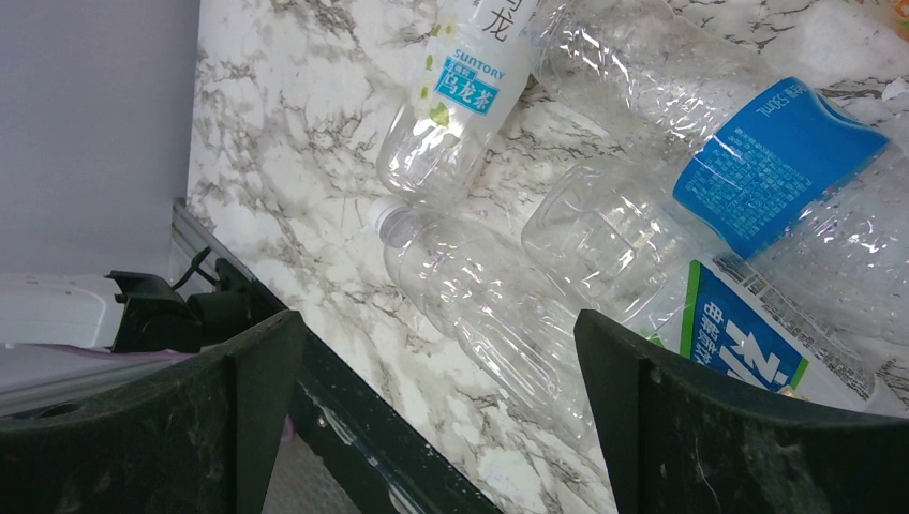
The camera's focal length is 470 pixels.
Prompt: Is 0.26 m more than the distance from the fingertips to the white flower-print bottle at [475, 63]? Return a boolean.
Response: true

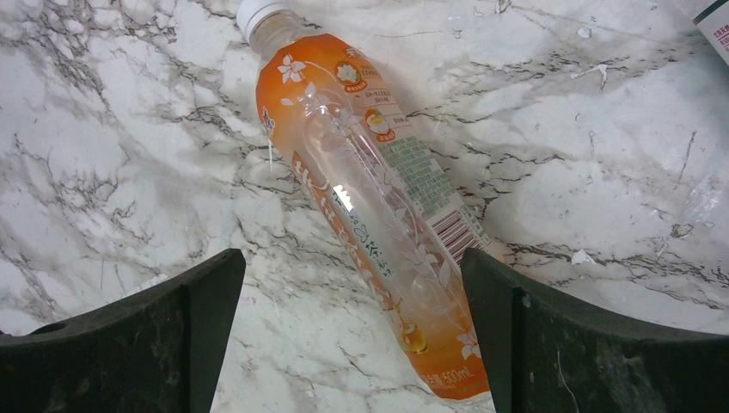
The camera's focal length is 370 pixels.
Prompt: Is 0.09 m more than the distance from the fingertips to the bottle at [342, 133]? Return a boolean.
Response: true

